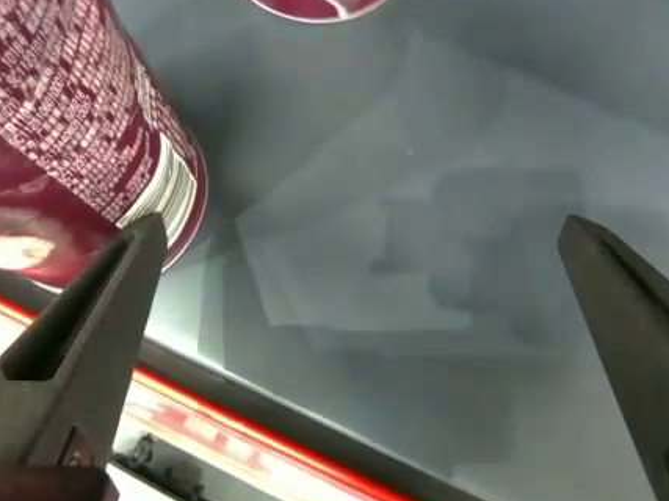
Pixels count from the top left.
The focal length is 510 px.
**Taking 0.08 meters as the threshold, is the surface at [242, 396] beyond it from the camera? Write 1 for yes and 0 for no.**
1

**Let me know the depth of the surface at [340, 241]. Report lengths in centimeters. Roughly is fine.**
16 centimeters or so.

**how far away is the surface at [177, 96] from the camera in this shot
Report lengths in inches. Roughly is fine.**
Roughly 7 inches.

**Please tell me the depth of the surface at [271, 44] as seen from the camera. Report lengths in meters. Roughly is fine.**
The camera is 0.18 meters from the surface at [271, 44].

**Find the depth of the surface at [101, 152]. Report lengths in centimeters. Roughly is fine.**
Roughly 10 centimeters.

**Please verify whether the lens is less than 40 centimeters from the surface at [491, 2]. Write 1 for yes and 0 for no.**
1

